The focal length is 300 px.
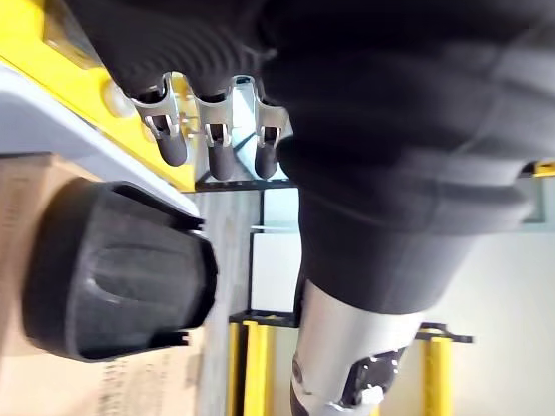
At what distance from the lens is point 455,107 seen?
0.223ft

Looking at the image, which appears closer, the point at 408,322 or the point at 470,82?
the point at 470,82

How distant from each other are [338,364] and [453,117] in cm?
10.2

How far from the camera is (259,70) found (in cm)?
8.3

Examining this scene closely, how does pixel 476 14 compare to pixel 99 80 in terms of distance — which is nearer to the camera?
pixel 476 14

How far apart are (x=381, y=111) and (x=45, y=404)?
0.826ft

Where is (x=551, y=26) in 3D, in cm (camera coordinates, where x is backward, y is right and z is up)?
(-5.5, 5.0, 3.3)

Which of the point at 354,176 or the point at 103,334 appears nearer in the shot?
the point at 354,176

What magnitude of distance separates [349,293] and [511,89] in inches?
2.87

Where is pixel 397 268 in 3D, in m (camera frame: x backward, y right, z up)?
(-0.093, 0.037, -0.019)

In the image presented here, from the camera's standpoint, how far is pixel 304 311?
12.8cm

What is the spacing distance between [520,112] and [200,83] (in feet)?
0.302

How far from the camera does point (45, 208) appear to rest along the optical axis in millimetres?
183

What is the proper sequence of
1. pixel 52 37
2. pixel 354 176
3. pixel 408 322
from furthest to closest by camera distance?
pixel 52 37, pixel 408 322, pixel 354 176

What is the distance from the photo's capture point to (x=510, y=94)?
0.211 feet

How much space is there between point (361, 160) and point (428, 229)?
0.107 feet

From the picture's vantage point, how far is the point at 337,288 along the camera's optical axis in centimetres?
10.6

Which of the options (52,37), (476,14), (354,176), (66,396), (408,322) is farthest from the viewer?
(52,37)

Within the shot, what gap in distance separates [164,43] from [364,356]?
5.00 inches

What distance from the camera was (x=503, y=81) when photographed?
62 millimetres

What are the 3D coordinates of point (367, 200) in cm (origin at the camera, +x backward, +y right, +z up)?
(-7.1, 2.1, 0.2)

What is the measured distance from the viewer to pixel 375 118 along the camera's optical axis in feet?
0.213

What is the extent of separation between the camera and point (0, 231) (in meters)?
0.175
